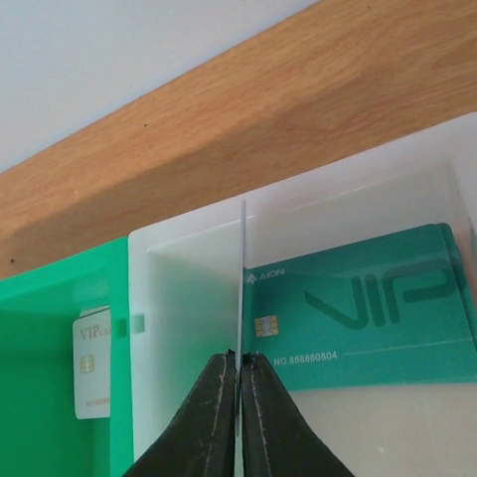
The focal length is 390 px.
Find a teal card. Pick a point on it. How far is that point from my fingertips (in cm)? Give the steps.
Where the fingertips would meet: pixel (238, 374), depth ≈ 9.5 cm
Teal card: pixel (376, 310), depth ≈ 14.4 cm
Ahead = object depth - fingertip depth = 14.4 - 9.5 = 4.9 cm
Right of the fingertips ≈ 5.1 cm
Down from the fingertips ≈ -0.6 cm
Distance = sqrt(ahead^2 + right^2 + down^2) = sqrt(4.9^2 + 5.1^2 + (-0.6)^2) = 7.1 cm
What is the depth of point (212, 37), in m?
0.251
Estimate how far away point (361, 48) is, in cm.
20.4
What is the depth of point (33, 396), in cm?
21.0
